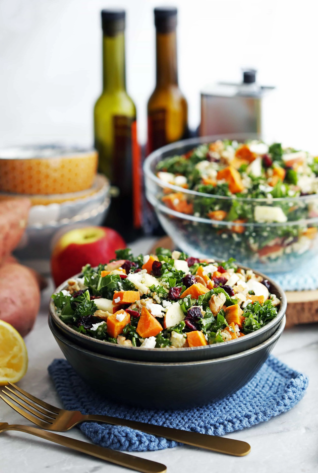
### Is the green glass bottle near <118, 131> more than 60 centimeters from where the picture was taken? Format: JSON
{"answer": true}

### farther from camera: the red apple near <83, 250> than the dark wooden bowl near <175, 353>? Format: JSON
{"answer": true}

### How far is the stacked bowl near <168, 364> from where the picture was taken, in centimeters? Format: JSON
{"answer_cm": 54.9}

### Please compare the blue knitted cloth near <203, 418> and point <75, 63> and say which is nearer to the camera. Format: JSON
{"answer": "blue knitted cloth near <203, 418>"}

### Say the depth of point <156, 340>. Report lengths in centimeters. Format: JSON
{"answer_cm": 56.6}

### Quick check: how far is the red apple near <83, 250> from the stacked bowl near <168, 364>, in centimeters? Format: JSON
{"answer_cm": 28.1}

